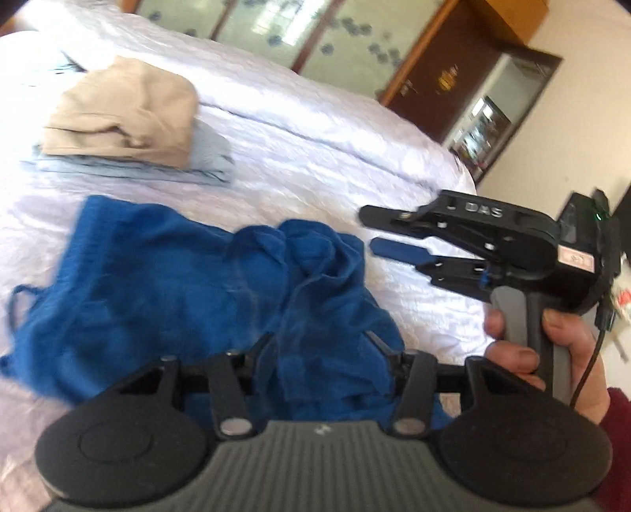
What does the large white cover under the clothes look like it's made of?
It looks like it's made of a soft, wrinkled fabric.

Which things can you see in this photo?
There are blue, tan and grey-blue garments, a bed with a white cover, black gripper devices, a person's hand, cabinets and a door.

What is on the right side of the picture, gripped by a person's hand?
A black handheld gripper device

What's the distance between the folded grey garment at (204, 160) and the white bedspread at (315, 156)? Use a full sentence.
The vector from the folded grey garment at (204, 160) to the white bedspread at (315, 156) has a length of 355mm.

Which is at a greater distance from the camera, the blue pants at (188, 283) or the white bedspread at (315, 156)? Use a full sentence.
Given the blue pants at (188, 283) and the white bedspread at (315, 156), the farther one from the lens is the white bedspread.

